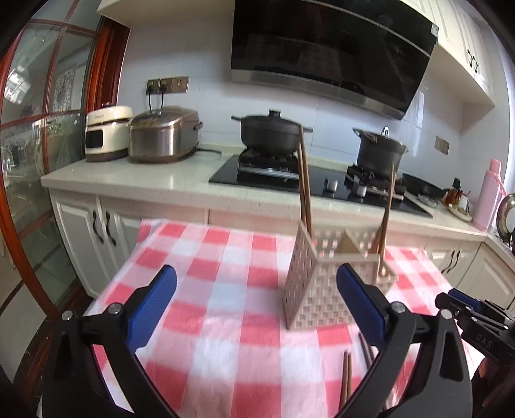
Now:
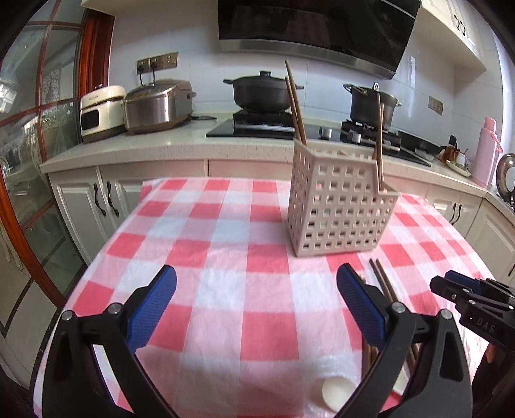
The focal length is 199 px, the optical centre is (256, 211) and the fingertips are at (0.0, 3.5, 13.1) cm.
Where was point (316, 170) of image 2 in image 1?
[317, 270]
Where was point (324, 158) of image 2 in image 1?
[326, 261]
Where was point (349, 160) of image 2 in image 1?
[351, 261]
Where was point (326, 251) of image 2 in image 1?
[318, 326]
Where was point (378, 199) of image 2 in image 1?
[375, 284]
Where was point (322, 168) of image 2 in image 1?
[323, 265]
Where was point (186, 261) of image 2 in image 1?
[183, 327]
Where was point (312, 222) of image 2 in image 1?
[307, 308]
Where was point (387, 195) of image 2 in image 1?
[385, 282]
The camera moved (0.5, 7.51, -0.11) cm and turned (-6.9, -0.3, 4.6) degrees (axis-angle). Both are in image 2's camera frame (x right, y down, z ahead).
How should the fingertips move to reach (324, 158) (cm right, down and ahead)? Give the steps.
Same point in image 1: (326, 261)
Lens distortion: too large to triangulate
Depth by eye ≈ 19.4 cm
Right of the camera ≈ 7.1 cm
Down from the camera ≈ -5.5 cm
From the fingertips = (right, down, depth) - fingertips = (7.1, -5.5, 19.4) - (0.0, 3.5, 13.1) = (7.1, -9.0, 6.3) cm
Between the fingers? no
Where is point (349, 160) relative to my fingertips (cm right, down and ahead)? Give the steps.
Same point in image 1: (351, 261)
Lens distortion: too large to triangulate
Depth by eye ≈ 19.6 cm
Right of the camera ≈ 10.2 cm
Down from the camera ≈ -5.6 cm
From the fingertips = (right, down, depth) - fingertips = (10.2, -5.6, 19.6) - (0.0, 3.5, 13.1) = (10.2, -9.1, 6.5) cm
Between the fingers? no
